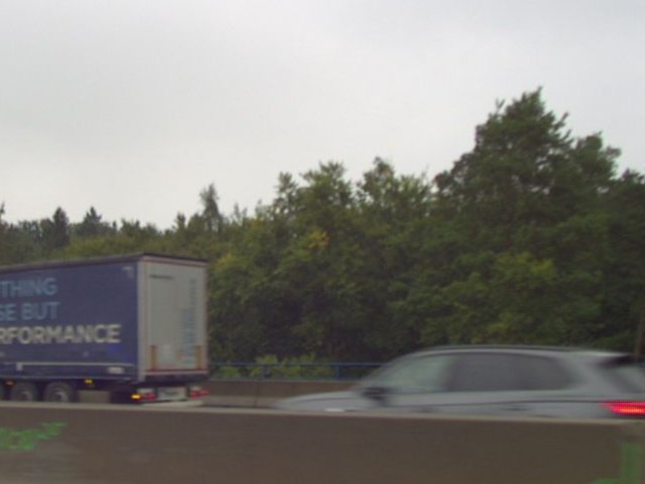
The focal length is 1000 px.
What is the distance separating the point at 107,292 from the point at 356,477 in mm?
17931

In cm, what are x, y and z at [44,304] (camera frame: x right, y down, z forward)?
(-710, 151, 2494)

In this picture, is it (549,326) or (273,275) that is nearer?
(273,275)

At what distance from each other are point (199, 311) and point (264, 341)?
2149 mm

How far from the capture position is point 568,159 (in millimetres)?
40095

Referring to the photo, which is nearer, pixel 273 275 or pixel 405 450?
pixel 405 450

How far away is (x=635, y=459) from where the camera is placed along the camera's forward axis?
5872 mm

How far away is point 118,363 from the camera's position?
2350 cm

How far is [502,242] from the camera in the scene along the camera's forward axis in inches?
1525

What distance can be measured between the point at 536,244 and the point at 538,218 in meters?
1.27

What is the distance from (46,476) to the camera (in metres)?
8.28

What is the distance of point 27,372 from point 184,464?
61.4 ft

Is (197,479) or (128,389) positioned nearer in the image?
(197,479)

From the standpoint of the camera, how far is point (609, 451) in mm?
5996

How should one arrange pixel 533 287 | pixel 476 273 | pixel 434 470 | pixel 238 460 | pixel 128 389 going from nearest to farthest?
pixel 434 470 < pixel 238 460 < pixel 128 389 < pixel 533 287 < pixel 476 273

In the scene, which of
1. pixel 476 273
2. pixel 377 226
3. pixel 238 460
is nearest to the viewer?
pixel 238 460

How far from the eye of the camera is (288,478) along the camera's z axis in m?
7.01

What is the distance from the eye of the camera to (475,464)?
6.38 metres

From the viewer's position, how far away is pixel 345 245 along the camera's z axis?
4351 centimetres

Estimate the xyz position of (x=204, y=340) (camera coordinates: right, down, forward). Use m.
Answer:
(-2.65, 2.14, 22.31)

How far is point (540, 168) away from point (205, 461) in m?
33.8

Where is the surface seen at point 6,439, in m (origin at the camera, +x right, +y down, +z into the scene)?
(-2.85, 1.72, 8.67)

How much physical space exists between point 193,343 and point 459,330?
17.0m
